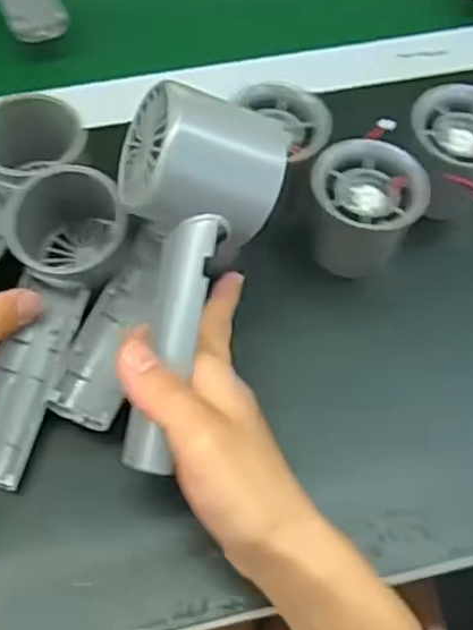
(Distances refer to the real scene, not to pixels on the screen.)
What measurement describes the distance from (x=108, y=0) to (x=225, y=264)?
20.85 inches

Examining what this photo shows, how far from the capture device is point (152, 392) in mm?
258

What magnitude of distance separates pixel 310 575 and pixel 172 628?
0.087 m

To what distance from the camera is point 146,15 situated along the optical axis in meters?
0.805

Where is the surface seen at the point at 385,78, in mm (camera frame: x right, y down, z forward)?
(96, -151, 464)

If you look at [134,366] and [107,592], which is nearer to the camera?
[134,366]

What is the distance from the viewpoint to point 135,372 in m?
0.261

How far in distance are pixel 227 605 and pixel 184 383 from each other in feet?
0.362

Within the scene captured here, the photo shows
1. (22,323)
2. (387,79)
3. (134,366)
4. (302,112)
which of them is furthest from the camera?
(387,79)

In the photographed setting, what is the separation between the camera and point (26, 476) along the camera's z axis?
1.055 feet

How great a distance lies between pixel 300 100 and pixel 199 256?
14.2 centimetres

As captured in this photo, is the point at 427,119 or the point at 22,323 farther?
the point at 427,119

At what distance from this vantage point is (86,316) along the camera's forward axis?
1.124ft

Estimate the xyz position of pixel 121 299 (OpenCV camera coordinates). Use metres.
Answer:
(-0.058, -0.007, 0.351)

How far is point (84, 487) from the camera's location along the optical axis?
32.0cm

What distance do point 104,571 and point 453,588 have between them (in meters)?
0.485

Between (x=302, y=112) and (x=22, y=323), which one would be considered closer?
(x=22, y=323)

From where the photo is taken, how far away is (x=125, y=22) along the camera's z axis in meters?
0.801

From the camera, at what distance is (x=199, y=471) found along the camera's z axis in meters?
0.249

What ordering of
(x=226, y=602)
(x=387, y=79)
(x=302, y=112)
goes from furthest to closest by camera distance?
(x=387, y=79), (x=302, y=112), (x=226, y=602)

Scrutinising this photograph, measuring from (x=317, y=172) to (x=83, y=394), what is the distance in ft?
0.535

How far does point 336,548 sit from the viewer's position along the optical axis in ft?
0.844

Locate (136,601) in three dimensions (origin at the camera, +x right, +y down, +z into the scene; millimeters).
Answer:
(-45, 130, 305)
